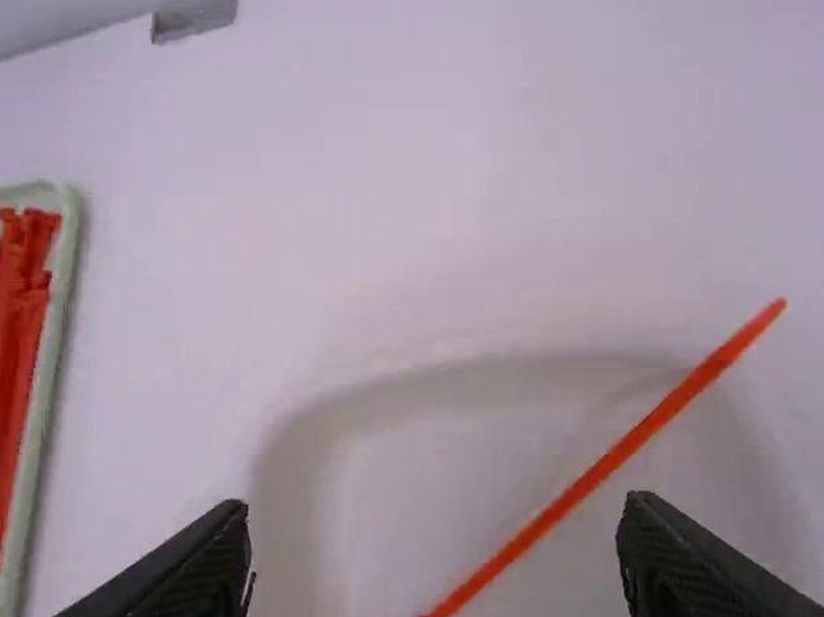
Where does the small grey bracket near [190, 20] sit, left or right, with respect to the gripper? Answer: left
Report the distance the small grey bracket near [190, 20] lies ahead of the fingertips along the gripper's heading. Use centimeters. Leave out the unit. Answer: 33.6
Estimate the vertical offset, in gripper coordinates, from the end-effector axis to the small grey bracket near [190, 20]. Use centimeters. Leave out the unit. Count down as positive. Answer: -10.6
